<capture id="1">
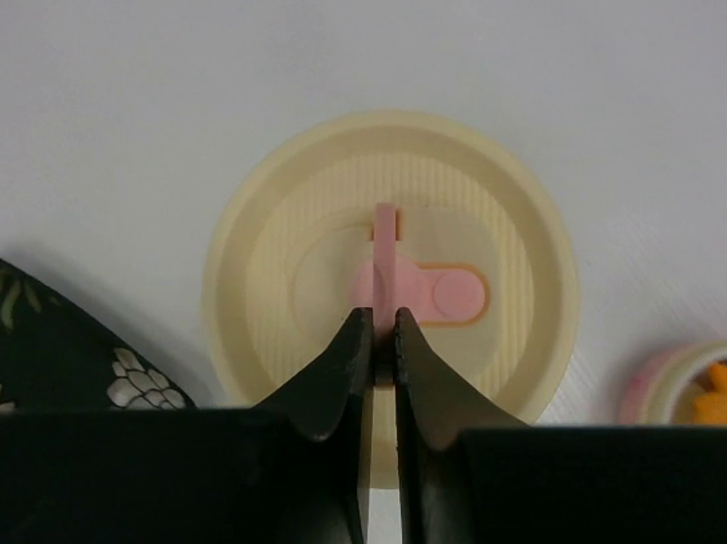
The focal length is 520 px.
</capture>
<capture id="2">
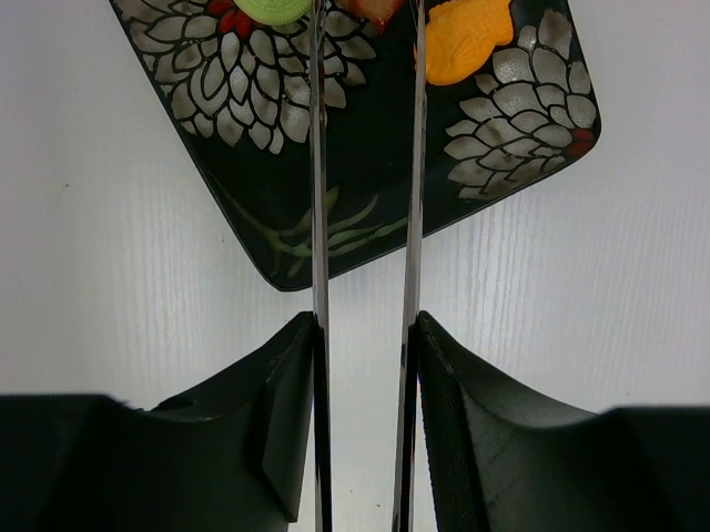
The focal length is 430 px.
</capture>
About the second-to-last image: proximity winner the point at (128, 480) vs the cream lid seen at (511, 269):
point at (128, 480)
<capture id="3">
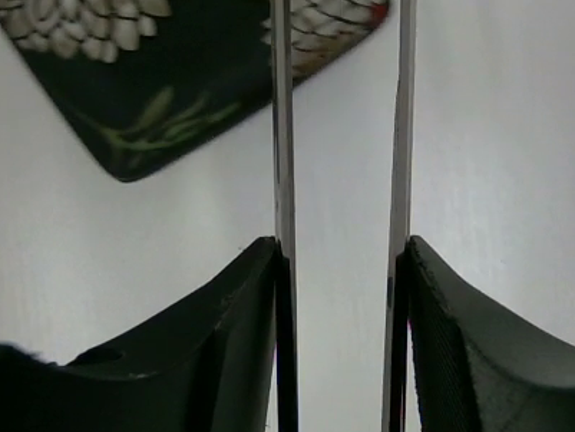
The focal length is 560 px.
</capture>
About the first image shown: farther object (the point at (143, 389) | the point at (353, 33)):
point at (353, 33)
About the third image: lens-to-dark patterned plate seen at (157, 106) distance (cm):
32.4
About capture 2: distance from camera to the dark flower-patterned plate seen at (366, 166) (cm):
23.0
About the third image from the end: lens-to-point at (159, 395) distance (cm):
31.8
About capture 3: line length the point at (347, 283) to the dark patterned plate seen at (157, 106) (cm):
15.6
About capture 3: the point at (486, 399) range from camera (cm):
6.4
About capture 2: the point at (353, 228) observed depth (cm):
22.9
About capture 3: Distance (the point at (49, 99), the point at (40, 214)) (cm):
7.2
